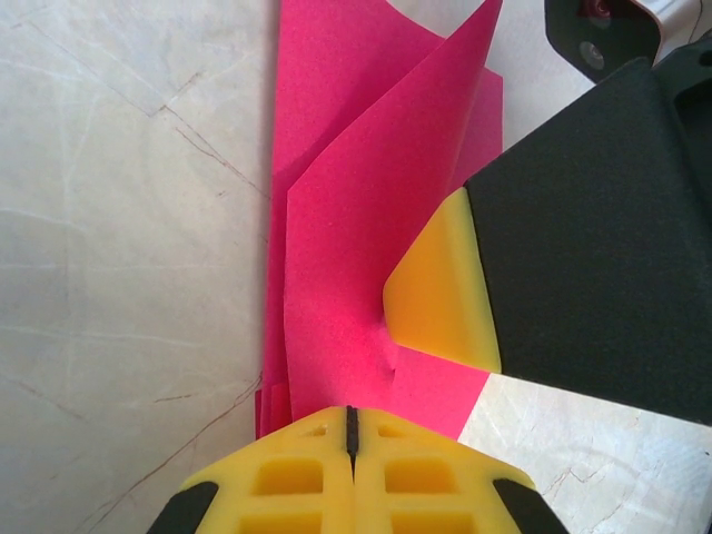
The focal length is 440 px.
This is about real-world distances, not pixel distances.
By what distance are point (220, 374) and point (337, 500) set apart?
0.041 metres

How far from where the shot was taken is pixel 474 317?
0.267 feet

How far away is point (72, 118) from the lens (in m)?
0.074

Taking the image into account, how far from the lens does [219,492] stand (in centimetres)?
6.1

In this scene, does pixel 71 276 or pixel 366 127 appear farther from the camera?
pixel 366 127

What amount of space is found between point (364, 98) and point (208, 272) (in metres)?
0.062

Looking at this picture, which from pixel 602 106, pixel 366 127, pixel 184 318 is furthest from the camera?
pixel 366 127

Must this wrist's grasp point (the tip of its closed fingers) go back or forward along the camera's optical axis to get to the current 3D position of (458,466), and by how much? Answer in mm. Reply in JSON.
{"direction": "back", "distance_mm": 26}

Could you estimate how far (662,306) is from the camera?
0.197ft

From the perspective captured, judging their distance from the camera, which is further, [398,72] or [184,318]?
[398,72]

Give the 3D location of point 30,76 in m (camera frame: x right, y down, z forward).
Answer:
(-0.052, -0.032, 0.071)

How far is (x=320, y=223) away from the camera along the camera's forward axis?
0.344 feet

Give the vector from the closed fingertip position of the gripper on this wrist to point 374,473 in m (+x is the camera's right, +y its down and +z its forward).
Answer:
(0.003, -0.004, -0.027)

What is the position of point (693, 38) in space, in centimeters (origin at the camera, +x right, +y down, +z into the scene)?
(8.2, -5.5, 10.3)

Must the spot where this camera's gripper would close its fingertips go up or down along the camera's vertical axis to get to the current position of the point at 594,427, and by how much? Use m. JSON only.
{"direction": "down", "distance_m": 0.039}

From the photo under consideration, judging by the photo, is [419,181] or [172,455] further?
[419,181]

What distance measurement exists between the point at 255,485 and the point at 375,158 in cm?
8.1

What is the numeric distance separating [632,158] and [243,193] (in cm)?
7.1

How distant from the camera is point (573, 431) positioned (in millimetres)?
188

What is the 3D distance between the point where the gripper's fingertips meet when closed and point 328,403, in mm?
14

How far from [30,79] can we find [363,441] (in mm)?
82

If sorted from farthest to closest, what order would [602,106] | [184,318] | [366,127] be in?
[366,127] → [184,318] → [602,106]

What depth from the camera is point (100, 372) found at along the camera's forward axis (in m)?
0.076

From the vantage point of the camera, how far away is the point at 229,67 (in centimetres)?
9.3

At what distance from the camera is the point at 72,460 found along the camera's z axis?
0.241 feet

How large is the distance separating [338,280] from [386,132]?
0.042 metres

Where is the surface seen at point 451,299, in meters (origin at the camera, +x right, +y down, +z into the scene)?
(0.020, 0.006, 0.086)
